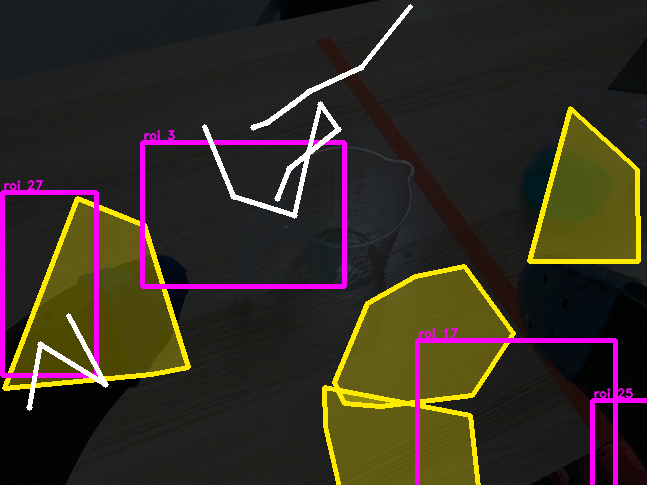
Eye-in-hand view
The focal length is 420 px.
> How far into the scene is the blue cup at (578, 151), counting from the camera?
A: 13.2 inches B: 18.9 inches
A
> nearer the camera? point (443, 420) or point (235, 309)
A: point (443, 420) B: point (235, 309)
A
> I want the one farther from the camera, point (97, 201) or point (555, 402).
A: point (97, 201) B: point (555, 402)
A
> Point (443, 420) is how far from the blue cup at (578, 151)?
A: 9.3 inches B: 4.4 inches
A
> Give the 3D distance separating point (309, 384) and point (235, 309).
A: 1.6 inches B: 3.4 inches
B
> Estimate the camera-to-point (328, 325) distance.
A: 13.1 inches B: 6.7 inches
A
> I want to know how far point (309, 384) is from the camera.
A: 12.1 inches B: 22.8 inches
A
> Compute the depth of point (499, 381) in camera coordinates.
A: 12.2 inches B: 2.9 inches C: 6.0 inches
A
